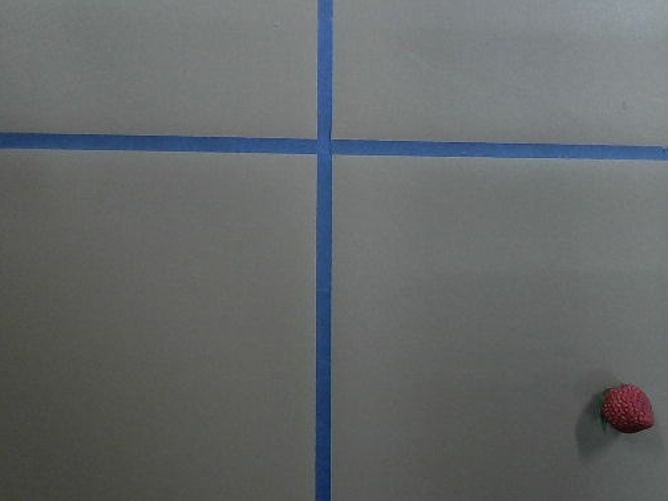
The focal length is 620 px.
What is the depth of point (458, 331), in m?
0.41
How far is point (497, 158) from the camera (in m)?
0.41
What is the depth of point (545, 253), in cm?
41.6
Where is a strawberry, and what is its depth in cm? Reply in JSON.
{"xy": [626, 408], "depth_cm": 39.0}
